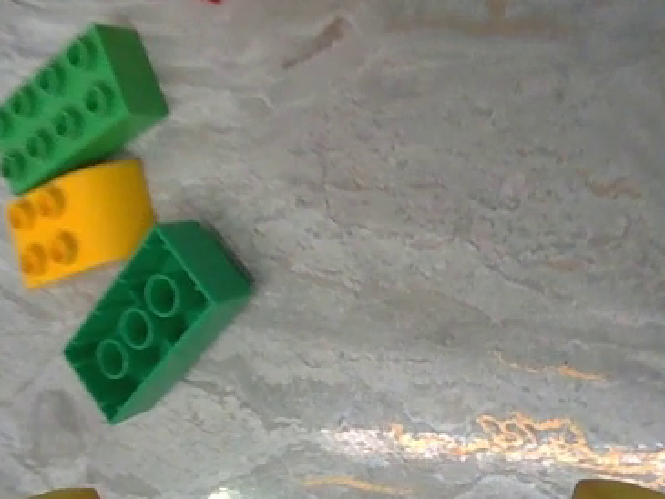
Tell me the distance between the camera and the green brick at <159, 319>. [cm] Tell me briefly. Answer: The depth of the green brick at <159, 319> is 22.1cm.
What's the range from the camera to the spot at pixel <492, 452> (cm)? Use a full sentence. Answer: The z-distance from the camera to the spot at pixel <492, 452> is 19.1cm.
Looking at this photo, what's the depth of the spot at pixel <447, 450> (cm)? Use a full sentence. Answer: Along the camera's viewing axis, the spot at pixel <447, 450> is 19.8cm out.
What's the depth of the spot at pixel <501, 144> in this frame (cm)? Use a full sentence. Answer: The camera is separated from the spot at pixel <501, 144> by 18.1cm.
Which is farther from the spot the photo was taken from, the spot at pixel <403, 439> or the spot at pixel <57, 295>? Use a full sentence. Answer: Depth comparison of the spot at pixel <403, 439> and the spot at pixel <57, 295>: the farther is the spot at pixel <57, 295>.
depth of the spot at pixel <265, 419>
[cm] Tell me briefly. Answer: The depth at the spot at pixel <265, 419> is 22.8cm.
